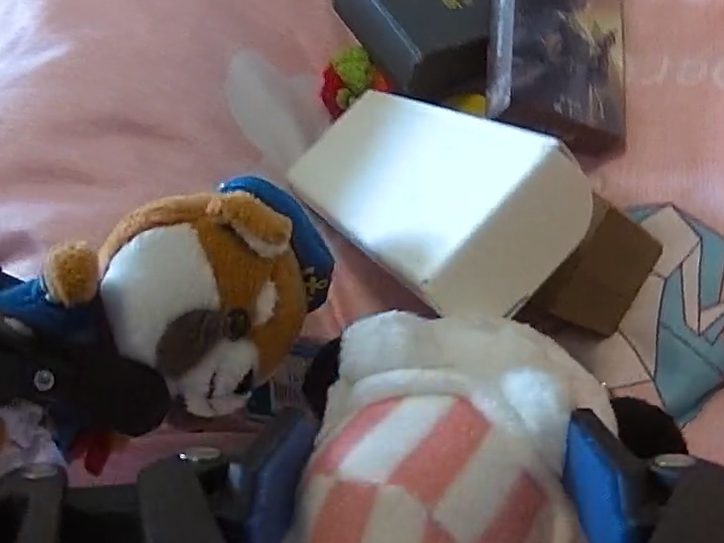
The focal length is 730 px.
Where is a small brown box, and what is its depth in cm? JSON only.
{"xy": [591, 293], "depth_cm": 25.8}
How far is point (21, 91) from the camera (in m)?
0.269
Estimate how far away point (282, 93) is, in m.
0.339
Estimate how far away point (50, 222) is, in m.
0.244
